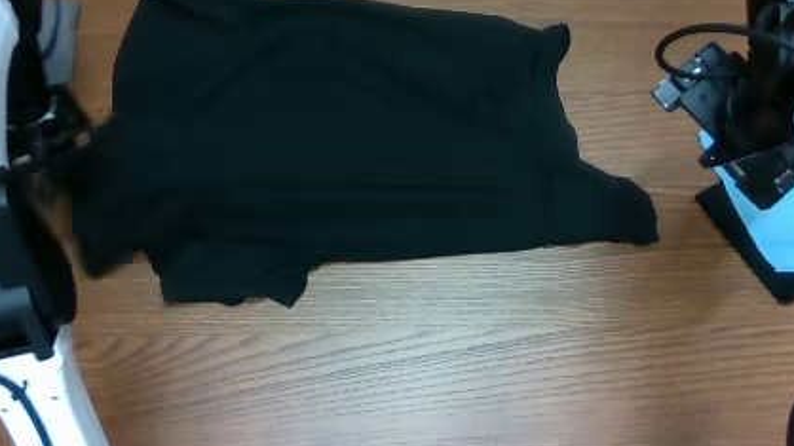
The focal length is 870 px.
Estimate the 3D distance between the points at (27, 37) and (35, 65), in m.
0.027
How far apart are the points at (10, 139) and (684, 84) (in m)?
0.584
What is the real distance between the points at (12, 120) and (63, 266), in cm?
20.8
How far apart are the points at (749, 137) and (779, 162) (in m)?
0.053
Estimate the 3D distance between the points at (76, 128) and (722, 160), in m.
0.563
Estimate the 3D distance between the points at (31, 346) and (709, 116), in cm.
55.2
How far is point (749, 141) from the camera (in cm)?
68.8
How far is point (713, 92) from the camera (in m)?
0.725
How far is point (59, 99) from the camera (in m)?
0.797
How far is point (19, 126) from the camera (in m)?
0.738
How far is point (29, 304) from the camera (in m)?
0.550
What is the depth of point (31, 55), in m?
0.702
